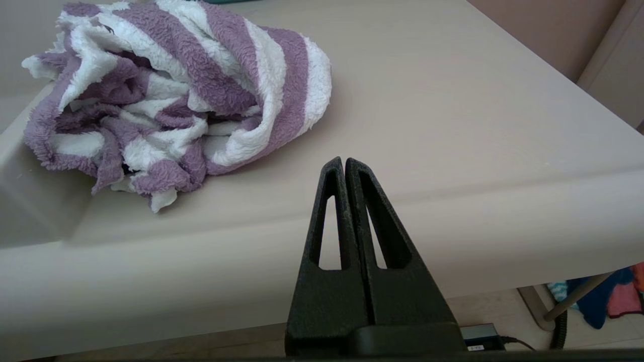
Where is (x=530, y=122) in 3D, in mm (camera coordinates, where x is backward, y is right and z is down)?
(-240, 154, -44)

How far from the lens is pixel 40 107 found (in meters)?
0.168

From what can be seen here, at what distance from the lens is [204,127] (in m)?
0.217

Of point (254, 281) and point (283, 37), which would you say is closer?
point (254, 281)

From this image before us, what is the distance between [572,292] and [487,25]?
898 millimetres

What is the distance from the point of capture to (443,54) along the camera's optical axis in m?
0.310

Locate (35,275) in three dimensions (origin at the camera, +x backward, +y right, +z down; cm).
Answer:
(-18.2, -16.3, 5.3)

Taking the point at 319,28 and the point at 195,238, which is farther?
the point at 319,28

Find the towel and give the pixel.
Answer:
[176, 100]

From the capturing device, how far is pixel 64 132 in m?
0.183

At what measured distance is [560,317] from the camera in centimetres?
96.1

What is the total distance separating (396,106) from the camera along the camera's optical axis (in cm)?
26.2

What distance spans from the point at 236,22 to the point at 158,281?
16.3 cm

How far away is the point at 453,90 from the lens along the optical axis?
273 millimetres

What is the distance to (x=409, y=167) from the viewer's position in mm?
220

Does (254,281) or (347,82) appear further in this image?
(347,82)

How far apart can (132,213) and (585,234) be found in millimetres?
282

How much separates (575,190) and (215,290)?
0.738 ft
